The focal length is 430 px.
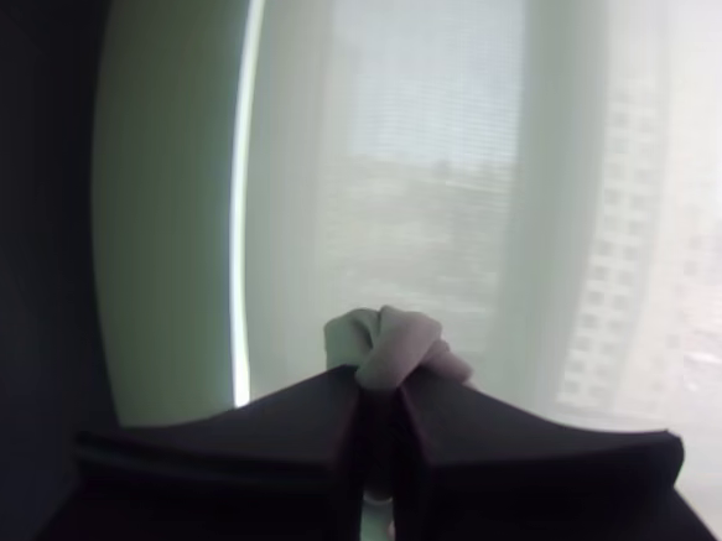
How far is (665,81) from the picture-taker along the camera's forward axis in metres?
0.439

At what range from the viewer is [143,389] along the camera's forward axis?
1.070 metres

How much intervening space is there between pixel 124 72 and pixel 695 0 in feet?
3.954

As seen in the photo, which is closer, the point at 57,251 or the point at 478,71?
the point at 478,71

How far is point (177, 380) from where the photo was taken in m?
0.981

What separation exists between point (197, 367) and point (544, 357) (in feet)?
2.448

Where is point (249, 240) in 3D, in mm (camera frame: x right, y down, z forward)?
(-210, -55, 784)

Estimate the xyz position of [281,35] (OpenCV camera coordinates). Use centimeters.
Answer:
(-14.6, -42.1, 67.6)

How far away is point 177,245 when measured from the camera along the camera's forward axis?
883 millimetres

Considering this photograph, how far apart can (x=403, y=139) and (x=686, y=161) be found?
16.88 inches

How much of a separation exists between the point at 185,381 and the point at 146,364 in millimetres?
159

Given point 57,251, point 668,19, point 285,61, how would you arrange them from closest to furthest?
1. point 668,19
2. point 285,61
3. point 57,251

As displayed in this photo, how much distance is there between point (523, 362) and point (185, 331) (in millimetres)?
728

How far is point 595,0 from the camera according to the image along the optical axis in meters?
0.453

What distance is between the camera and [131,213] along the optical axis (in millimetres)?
943

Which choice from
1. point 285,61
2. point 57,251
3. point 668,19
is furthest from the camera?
point 57,251

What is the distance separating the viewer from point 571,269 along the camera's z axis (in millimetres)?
561

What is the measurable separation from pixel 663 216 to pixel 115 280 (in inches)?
47.91

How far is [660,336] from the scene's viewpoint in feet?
1.697

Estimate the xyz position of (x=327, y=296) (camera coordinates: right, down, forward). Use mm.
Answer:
(-57, 45, 732)

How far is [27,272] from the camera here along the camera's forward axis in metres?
0.798

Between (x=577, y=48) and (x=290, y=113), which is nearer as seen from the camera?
(x=577, y=48)
